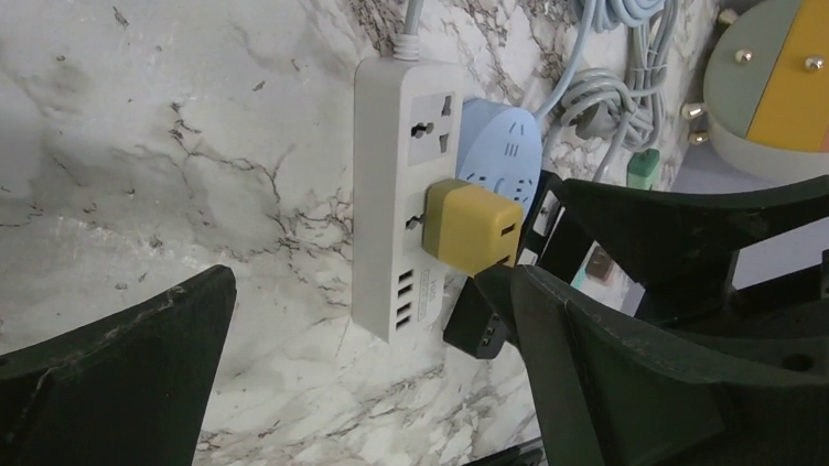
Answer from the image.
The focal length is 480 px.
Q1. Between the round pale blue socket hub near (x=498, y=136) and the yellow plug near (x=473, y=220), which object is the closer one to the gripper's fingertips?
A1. yellow plug

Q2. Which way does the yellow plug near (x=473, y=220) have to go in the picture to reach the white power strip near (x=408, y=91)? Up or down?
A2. up

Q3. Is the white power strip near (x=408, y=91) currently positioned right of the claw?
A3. yep

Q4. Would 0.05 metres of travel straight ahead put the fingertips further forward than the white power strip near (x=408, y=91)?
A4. nope

